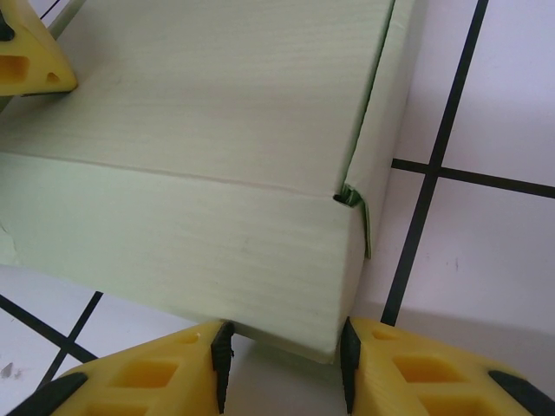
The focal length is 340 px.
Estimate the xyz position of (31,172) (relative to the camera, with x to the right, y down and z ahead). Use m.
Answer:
(-0.082, -0.013, 0.113)

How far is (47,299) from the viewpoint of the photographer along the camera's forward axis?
0.134 m

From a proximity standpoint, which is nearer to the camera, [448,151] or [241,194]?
[241,194]

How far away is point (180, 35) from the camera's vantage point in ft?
0.407

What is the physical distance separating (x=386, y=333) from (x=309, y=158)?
4.5cm

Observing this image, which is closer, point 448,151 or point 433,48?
point 448,151

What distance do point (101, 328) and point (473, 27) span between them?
0.601 feet

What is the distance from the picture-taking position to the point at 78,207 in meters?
0.108

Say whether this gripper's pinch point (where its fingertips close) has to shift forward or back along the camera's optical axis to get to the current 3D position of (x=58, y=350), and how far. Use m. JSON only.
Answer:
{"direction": "forward", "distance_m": 0.029}

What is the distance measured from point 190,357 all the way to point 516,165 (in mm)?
108

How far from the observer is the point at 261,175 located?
0.273 feet

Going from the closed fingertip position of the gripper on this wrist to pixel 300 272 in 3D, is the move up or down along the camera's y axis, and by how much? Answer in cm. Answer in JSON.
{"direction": "up", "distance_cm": 2.0}

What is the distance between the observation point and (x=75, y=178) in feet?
0.346

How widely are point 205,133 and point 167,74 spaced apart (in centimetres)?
3.5

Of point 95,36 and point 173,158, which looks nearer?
point 173,158

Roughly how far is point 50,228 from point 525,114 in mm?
164

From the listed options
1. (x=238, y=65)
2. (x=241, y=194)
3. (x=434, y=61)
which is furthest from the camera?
(x=434, y=61)

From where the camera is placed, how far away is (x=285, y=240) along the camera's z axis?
81 mm

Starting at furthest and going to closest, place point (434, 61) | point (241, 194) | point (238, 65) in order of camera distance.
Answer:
point (434, 61) > point (238, 65) > point (241, 194)

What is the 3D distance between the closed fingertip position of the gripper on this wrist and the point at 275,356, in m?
0.011

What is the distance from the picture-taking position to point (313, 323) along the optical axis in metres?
0.081

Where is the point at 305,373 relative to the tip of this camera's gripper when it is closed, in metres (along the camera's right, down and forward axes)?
(0.006, 0.011, 0.003)

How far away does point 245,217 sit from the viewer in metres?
0.084

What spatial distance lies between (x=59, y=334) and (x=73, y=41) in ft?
0.391

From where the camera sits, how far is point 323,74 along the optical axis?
3.74 inches

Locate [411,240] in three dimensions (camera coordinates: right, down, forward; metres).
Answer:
(0.041, 0.009, 0.104)

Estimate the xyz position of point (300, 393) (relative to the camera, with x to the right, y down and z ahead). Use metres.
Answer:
(0.006, 0.050, 0.094)
